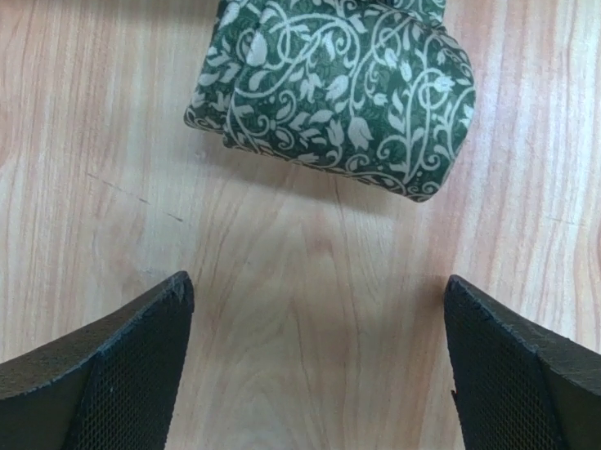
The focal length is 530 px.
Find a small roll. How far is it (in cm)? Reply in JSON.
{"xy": [335, 92], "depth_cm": 11.1}
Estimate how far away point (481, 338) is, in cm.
11.5
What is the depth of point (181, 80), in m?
0.153
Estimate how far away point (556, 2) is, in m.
0.149
